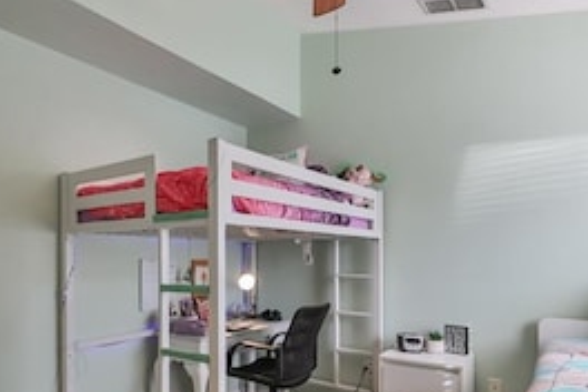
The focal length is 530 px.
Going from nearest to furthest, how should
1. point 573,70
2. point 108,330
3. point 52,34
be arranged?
point 52,34
point 108,330
point 573,70

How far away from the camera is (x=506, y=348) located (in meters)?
3.70

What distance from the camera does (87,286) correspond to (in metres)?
2.81

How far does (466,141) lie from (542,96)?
0.46m

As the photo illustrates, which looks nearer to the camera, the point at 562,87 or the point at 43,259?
the point at 43,259

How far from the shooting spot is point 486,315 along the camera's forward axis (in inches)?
148

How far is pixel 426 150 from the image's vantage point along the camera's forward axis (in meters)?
3.95

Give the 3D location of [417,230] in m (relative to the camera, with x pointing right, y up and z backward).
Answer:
(0.76, -0.25, -3.93)

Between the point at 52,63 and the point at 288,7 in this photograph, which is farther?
the point at 288,7

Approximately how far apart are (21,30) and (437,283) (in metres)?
3.02

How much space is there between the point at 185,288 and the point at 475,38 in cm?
267

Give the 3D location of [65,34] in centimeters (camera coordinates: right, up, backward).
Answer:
(-114, 80, -246)

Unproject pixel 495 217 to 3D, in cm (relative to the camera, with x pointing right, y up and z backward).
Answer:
(118, -15, -378)

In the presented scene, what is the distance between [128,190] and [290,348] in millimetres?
1409

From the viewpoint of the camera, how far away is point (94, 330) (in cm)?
283

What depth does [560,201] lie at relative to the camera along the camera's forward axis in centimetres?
367

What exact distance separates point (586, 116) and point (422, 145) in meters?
0.88

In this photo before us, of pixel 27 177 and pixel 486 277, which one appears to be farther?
pixel 486 277

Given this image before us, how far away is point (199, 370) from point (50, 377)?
33.8 inches

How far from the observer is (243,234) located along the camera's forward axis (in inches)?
132

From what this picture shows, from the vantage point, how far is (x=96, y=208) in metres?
2.48

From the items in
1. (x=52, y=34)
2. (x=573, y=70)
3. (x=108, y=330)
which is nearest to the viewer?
(x=52, y=34)

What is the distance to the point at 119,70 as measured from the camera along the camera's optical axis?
3.00 m
